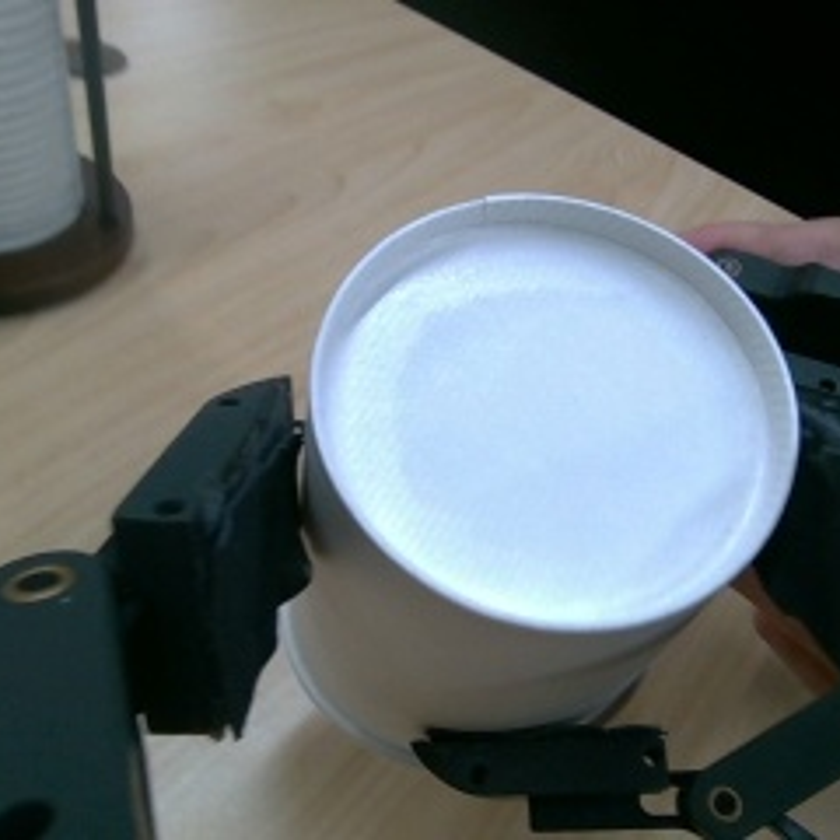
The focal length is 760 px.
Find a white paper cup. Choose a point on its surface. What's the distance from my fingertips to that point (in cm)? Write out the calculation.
Where the fingertips would meet: pixel (517, 462), depth: about 11.2 cm
White paper cup: pixel (554, 446), depth: about 8.6 cm
Forward = object depth - fingertip depth = 8.6 - 11.2 = -2.6 cm
Right of the fingertips: about 0.2 cm
Down from the fingertips: about -0.3 cm
Distance = sqrt(forward^2 + right^2 + down^2) = sqrt((-2.6)^2 + 0.2^2 + (-0.3)^2) = 2.6 cm
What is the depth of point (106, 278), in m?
0.30
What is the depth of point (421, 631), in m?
0.08
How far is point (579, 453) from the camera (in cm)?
8.6
